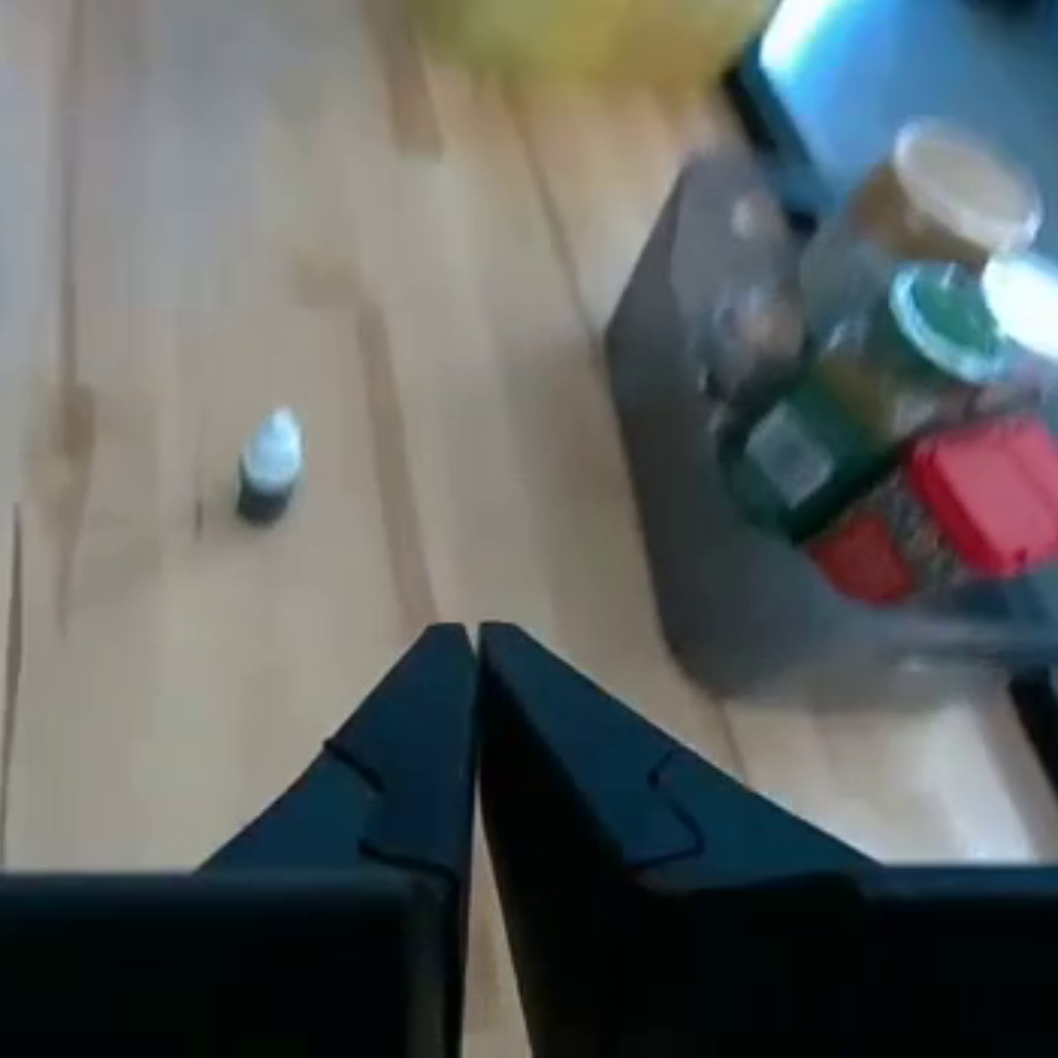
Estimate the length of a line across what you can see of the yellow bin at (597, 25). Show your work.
Actual size ≈ 18.0 cm
Edges: (424, 27), (763, 27)
Apparent size = 763 − 424 = 339 px
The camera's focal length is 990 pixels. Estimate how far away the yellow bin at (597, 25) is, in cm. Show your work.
Depth = focal length × actual size / apparent size = 990 × 18.0 / 339 = 52.6 cm
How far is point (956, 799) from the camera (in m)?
0.345
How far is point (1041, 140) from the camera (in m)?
2.596
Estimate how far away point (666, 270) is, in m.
0.368
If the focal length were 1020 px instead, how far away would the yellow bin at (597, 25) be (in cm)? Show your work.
Depth = focal length × actual size / apparent size = 1020 × 18.0 / 339 = 54.2 cm
